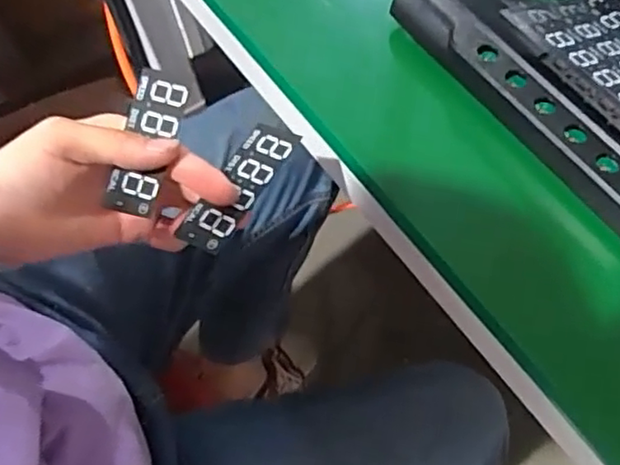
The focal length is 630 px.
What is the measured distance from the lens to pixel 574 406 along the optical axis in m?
0.28

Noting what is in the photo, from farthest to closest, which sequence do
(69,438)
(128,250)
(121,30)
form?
(121,30) → (128,250) → (69,438)

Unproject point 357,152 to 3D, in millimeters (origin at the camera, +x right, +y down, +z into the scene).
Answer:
(27, -44, 344)

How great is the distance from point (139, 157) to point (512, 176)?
19.1cm

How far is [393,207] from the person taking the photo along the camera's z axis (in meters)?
0.33

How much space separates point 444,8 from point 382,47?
44mm

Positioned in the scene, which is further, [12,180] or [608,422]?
[12,180]

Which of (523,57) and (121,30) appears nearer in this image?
(523,57)

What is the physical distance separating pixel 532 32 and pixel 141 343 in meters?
0.40

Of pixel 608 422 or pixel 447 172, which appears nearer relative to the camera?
pixel 608 422

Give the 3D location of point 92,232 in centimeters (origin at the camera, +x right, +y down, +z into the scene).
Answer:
(-11.7, 0.0, 36.1)

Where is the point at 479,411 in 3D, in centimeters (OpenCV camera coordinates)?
(15.3, 16.2, 55.6)

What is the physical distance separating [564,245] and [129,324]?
373 mm

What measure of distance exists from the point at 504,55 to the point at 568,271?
12.3cm

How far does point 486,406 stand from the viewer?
55.9 centimetres

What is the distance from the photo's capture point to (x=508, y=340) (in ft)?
0.97

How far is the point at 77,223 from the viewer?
351 millimetres

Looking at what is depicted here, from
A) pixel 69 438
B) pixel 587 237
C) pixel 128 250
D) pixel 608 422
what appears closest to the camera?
pixel 608 422

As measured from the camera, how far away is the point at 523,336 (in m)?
0.29

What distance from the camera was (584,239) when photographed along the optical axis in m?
0.31

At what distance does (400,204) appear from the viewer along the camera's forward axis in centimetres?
32.8

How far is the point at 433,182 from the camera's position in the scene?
33.1 centimetres

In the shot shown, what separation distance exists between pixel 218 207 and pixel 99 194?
7.4cm
